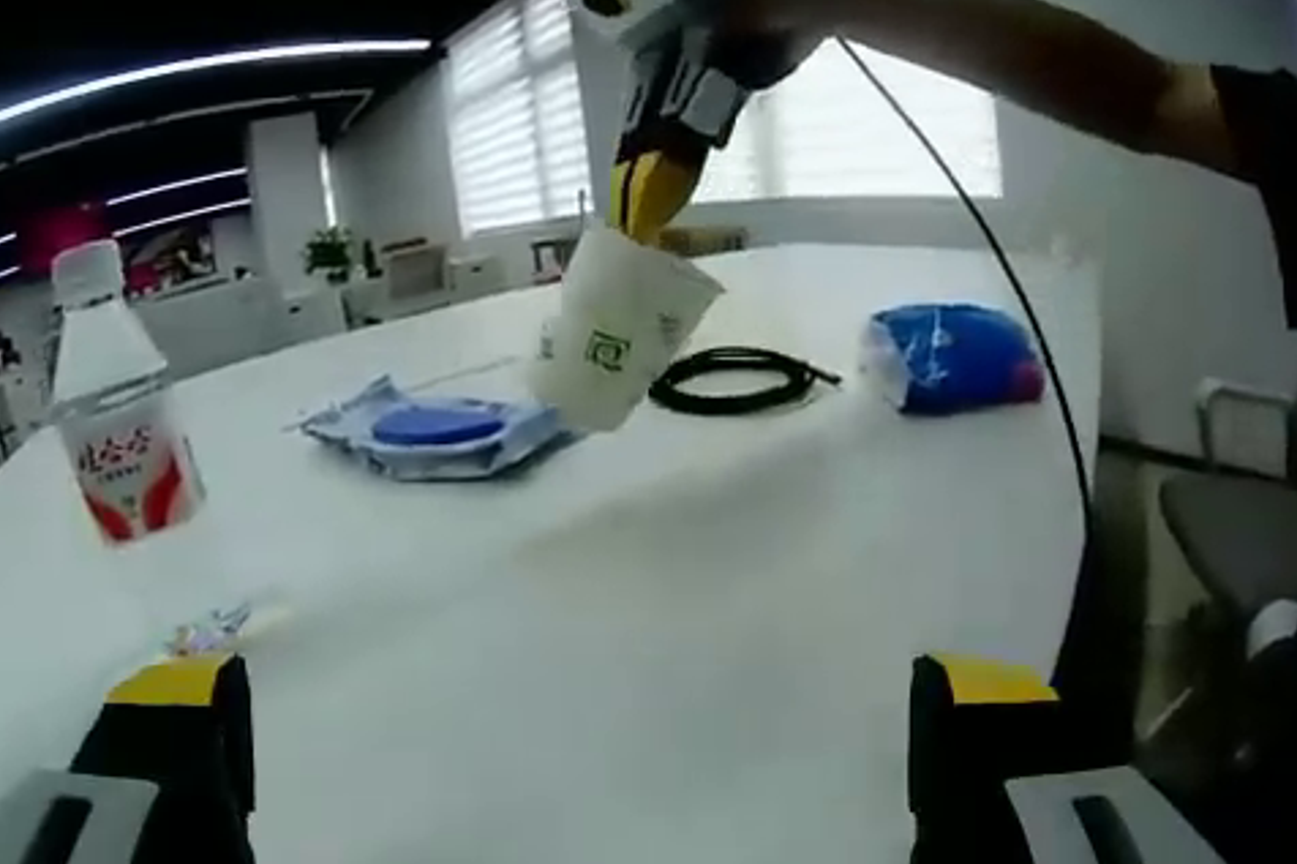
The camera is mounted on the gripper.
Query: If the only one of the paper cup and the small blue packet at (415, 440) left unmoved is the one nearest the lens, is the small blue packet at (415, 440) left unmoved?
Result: no
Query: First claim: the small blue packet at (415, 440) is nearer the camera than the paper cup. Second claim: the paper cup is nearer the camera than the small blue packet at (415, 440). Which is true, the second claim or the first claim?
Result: the second claim
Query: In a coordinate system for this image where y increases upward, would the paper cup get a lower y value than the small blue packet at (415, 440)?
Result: no
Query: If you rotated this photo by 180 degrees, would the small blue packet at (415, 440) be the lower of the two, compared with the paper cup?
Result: no
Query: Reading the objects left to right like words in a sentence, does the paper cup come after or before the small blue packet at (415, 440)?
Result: after
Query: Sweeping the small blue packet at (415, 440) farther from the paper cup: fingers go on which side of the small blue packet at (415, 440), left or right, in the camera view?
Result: right
